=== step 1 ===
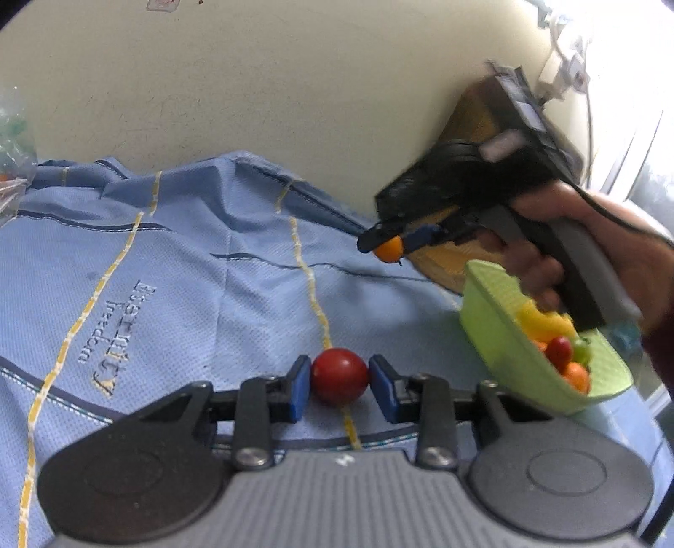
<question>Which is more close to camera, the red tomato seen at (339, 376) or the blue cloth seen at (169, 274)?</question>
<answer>red tomato</answer>
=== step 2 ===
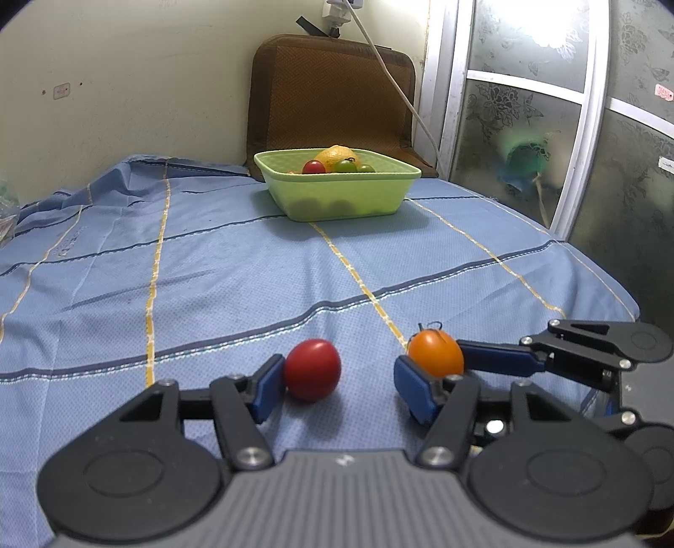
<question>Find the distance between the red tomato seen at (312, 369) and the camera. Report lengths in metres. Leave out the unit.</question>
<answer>0.136</answer>
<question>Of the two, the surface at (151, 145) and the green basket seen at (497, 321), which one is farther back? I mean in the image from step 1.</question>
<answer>surface at (151, 145)</answer>
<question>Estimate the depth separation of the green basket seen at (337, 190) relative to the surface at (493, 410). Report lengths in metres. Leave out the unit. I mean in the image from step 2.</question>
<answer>0.207</answer>
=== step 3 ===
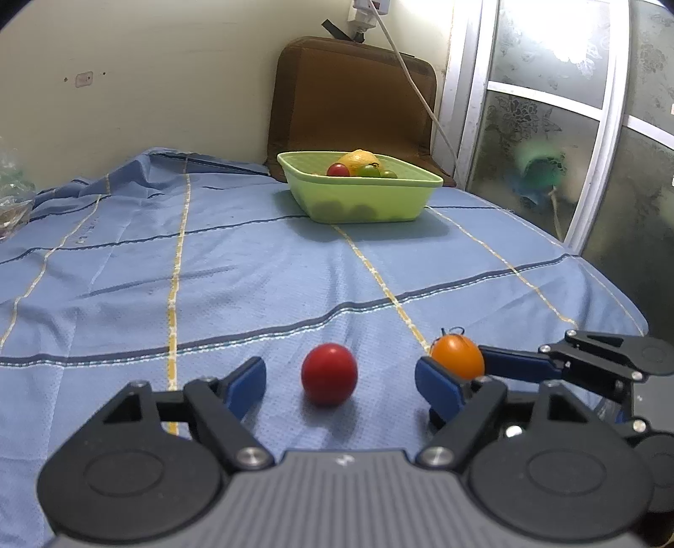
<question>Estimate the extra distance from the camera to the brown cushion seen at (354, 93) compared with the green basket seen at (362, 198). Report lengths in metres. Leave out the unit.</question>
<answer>0.209</answer>
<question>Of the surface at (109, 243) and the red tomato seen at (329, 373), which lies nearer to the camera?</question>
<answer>red tomato seen at (329, 373)</answer>
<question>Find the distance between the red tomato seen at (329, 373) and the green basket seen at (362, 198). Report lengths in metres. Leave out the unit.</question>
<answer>0.213</answer>
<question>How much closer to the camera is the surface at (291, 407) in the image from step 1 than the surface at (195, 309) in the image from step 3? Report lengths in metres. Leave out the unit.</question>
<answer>0.085</answer>
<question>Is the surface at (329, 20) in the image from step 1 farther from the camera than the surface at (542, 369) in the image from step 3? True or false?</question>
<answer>true</answer>
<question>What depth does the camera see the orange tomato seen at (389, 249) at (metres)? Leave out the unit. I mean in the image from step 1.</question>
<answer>0.241</answer>
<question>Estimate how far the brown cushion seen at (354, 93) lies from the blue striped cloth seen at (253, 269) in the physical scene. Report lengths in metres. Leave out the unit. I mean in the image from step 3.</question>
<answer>0.463</answer>
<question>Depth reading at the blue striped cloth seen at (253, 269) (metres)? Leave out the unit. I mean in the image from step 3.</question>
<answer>0.232</answer>
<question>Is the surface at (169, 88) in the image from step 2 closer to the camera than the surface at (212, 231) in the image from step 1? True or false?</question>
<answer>false</answer>
